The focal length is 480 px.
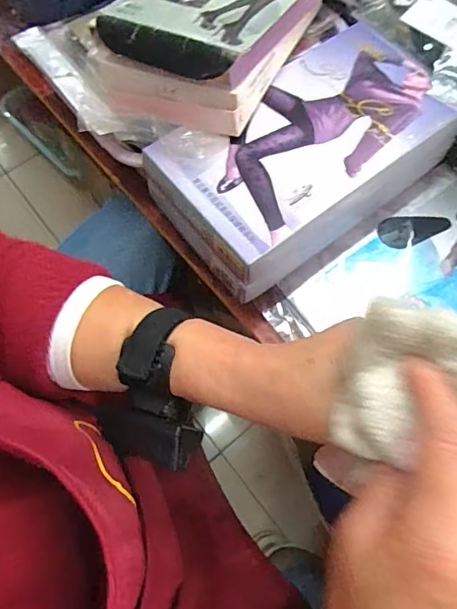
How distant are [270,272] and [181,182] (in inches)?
4.24

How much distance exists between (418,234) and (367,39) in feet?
0.655

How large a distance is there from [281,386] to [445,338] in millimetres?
91

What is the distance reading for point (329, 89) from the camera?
0.430m

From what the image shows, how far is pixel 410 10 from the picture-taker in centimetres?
45.3

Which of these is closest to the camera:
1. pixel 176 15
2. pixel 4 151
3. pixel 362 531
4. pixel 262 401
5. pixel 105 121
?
pixel 362 531

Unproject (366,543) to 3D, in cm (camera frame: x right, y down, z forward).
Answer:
(5.7, 9.8, 20.6)

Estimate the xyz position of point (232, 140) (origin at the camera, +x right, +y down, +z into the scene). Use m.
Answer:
(0.004, -0.143, 0.406)

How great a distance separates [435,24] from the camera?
44.4 centimetres

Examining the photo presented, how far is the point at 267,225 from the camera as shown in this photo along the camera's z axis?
1.226ft

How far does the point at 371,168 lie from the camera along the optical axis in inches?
15.67

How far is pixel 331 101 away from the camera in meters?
0.424

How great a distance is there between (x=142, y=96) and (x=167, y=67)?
0.137ft

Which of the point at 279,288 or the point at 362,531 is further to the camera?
the point at 279,288

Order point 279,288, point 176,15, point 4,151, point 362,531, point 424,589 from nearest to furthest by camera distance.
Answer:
point 424,589 < point 362,531 < point 176,15 < point 279,288 < point 4,151

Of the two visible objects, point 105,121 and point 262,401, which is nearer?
point 262,401

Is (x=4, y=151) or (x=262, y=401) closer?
(x=262, y=401)

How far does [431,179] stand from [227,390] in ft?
1.230

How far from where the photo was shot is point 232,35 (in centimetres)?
36.1

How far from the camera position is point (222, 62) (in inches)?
13.96

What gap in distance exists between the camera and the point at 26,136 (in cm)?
106.8

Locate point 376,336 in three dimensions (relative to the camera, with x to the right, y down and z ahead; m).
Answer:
(0.069, 0.014, 0.224)

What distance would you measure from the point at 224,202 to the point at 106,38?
0.168m
